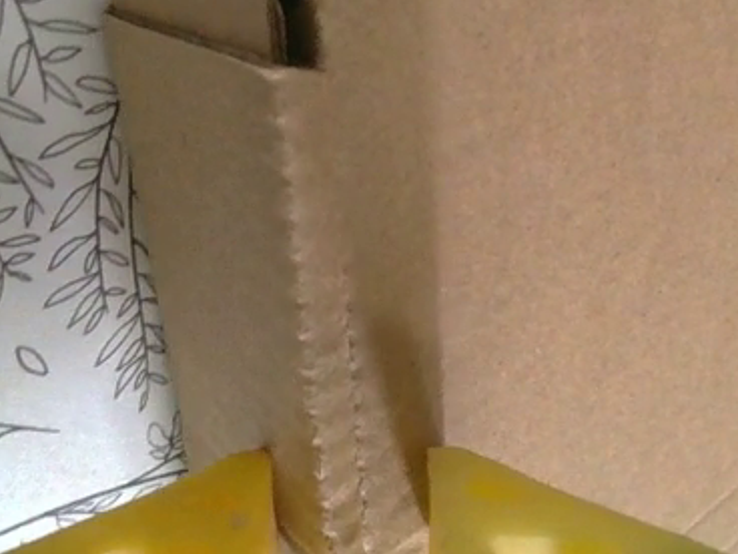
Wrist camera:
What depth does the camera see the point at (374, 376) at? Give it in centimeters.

Approximately 8.7 centimeters

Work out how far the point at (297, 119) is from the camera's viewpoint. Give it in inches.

Approximately 2.7 inches

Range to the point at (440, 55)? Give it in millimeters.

Approximately 78 millimeters

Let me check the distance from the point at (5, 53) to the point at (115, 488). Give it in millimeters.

Approximately 66 millimeters

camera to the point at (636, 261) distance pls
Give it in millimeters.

Approximately 116 millimeters

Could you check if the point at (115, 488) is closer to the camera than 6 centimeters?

No

